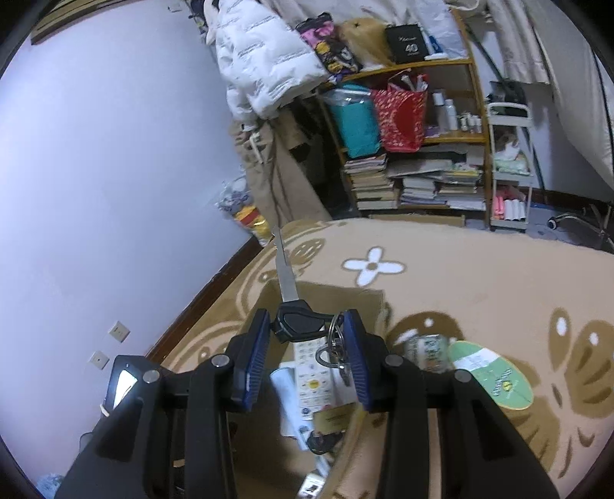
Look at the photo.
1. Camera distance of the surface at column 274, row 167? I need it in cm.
105.3
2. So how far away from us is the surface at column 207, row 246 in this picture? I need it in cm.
119.9
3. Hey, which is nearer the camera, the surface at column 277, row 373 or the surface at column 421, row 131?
surface at column 277, row 373
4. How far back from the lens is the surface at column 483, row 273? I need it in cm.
29.6
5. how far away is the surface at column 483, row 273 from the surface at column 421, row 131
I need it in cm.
67.2
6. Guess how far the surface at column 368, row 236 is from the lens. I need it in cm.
46.7
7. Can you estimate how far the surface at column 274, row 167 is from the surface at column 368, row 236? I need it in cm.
74.7
